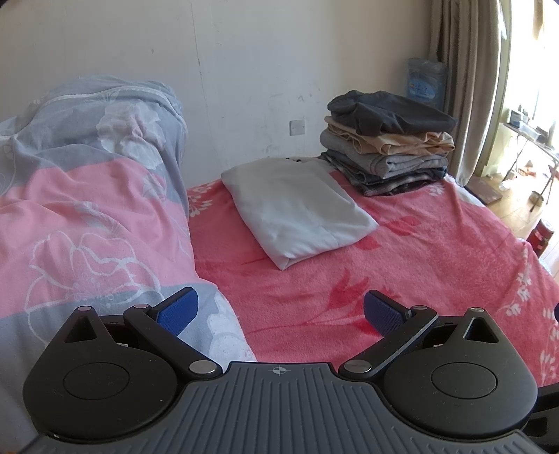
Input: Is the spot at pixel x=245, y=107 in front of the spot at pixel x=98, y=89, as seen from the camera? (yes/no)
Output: no
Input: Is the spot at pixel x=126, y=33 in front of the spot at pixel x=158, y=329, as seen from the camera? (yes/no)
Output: no
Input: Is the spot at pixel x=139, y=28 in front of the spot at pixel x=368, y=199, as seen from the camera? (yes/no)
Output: no
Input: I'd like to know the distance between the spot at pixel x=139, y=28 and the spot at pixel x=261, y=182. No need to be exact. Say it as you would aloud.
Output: one thousand thirteen millimetres
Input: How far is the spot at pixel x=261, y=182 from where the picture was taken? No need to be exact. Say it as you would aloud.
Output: five hundred thirty-eight millimetres
